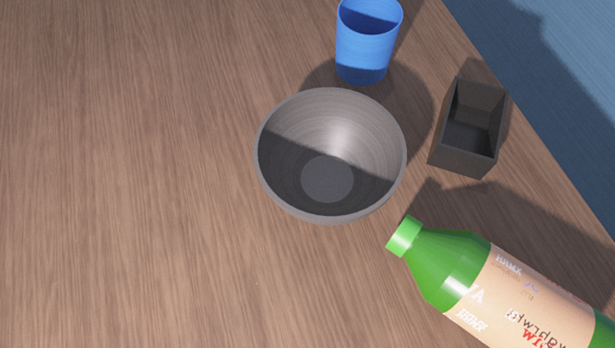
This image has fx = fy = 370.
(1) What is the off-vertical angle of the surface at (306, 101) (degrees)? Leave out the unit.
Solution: 9
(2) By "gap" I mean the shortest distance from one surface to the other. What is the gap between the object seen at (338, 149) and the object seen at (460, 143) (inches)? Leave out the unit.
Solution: 1.4
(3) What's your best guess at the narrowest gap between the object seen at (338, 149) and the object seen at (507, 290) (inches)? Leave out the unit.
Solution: 0.7
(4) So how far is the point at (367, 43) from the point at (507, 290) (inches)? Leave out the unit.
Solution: 8.6
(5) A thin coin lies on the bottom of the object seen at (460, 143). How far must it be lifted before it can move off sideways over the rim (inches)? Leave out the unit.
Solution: 1.2
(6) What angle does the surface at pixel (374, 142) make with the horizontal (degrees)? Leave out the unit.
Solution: 58
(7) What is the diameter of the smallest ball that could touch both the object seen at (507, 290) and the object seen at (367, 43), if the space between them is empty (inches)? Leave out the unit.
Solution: 5.9
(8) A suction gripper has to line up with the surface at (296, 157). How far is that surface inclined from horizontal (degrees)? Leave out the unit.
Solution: 41
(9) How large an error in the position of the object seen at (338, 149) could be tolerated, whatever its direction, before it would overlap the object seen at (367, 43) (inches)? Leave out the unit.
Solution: 2.0
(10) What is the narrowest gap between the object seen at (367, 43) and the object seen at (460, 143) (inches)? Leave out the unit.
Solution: 2.4
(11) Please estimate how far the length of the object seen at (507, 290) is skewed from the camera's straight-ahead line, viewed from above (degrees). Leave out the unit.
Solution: 51
